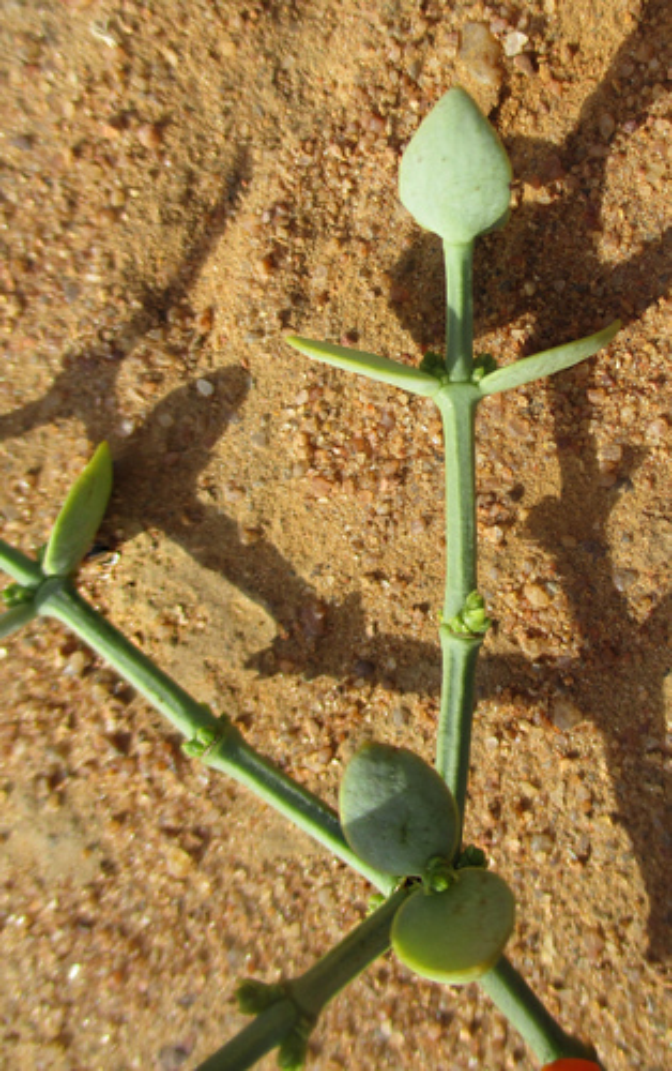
max dimension of the small leaf pair near column 424, row 847 (m) = 0.03
depth reading for the small pebble near column 480, row 54 (m) = 0.15
